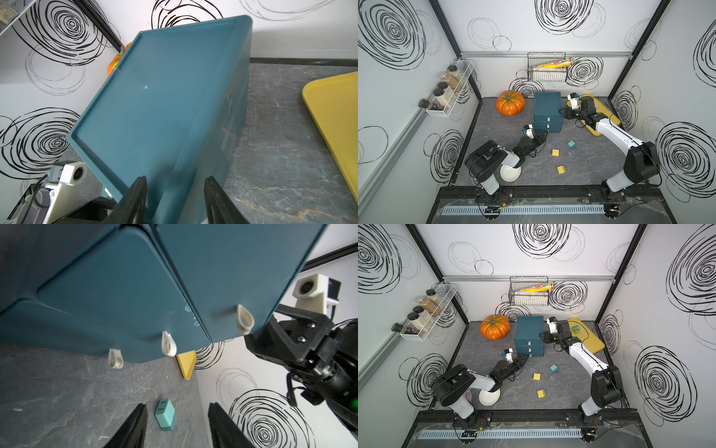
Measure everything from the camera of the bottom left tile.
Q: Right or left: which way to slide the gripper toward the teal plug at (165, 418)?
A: left
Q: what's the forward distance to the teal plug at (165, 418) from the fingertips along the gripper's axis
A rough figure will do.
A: 10 cm
